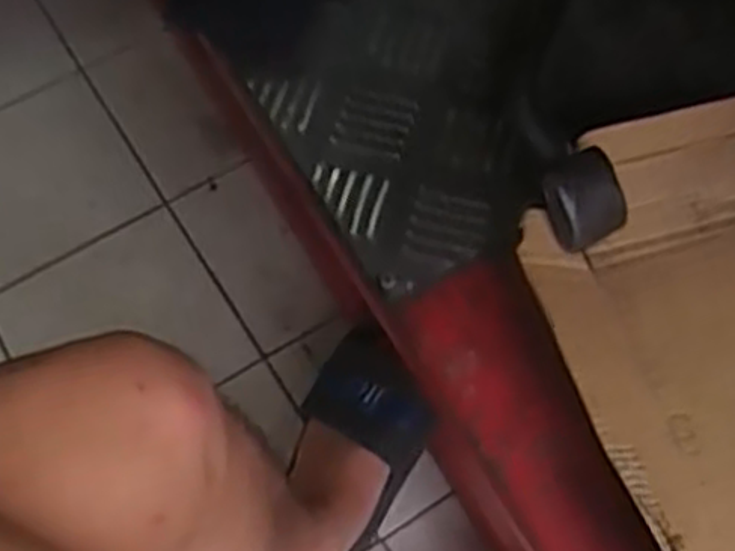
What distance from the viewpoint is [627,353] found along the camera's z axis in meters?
0.42

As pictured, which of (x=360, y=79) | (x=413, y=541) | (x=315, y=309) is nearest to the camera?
(x=360, y=79)

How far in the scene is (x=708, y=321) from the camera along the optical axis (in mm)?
433

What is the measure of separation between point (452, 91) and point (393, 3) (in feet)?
0.20

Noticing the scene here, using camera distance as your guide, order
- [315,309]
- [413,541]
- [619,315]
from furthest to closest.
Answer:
[315,309] > [413,541] > [619,315]

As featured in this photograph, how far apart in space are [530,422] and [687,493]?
2.63 inches

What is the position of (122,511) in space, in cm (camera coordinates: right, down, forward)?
(-8.4, 8.1, 35.0)

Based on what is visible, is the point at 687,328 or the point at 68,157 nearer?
the point at 687,328

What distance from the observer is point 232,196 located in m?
1.00

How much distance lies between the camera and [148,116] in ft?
3.34

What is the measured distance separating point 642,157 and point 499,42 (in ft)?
0.31

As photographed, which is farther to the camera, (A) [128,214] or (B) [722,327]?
(A) [128,214]

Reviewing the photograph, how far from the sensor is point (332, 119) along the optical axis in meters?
0.48

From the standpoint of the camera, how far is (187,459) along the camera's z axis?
37.3 cm

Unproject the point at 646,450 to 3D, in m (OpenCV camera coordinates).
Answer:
(0.110, 0.069, 0.395)

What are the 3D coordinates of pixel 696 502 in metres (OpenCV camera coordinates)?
(0.129, 0.089, 0.395)

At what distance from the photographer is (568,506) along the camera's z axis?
40.1 centimetres

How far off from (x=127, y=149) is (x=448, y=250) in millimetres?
635

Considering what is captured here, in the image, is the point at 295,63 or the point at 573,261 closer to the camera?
the point at 573,261

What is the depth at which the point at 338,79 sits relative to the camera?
0.49 meters

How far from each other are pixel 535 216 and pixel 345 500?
38.6 centimetres

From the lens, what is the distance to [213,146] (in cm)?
101.7

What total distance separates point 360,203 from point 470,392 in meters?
0.10
